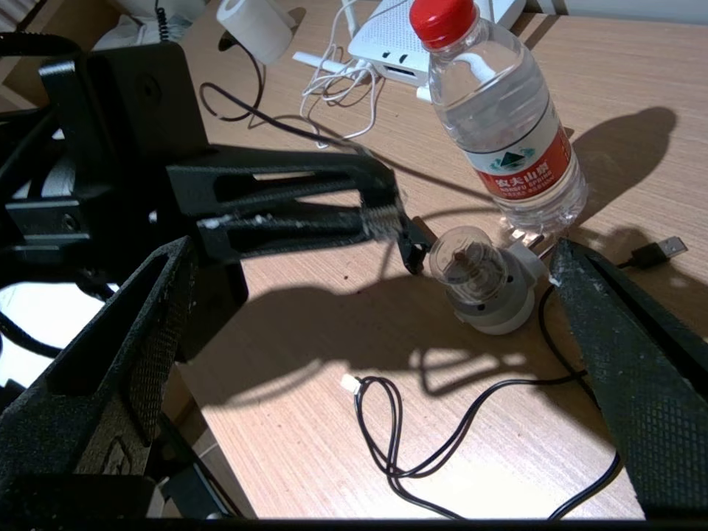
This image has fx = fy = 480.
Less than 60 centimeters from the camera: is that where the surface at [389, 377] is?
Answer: Yes
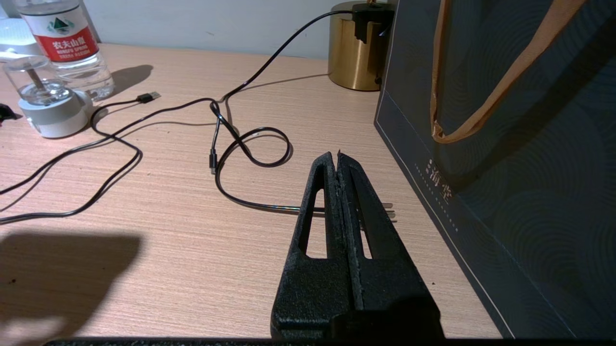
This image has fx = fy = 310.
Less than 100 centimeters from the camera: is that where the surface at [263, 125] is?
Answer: Yes
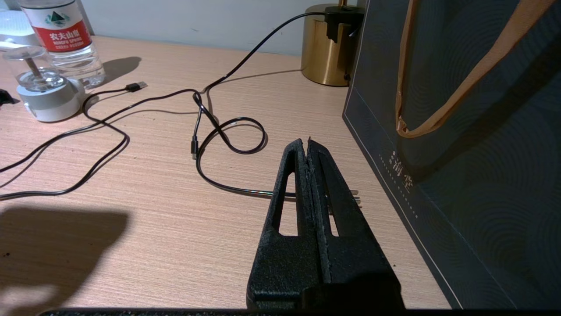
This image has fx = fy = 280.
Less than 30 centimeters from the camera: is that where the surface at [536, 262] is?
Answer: Yes
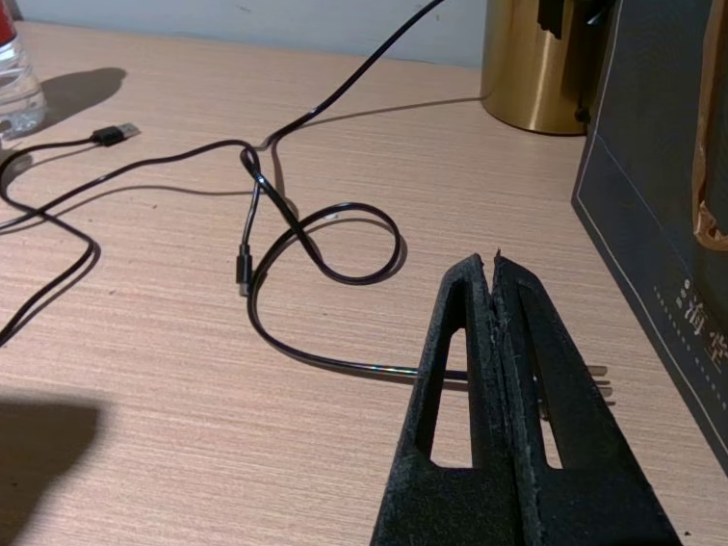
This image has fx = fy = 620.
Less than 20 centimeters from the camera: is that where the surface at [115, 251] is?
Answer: No
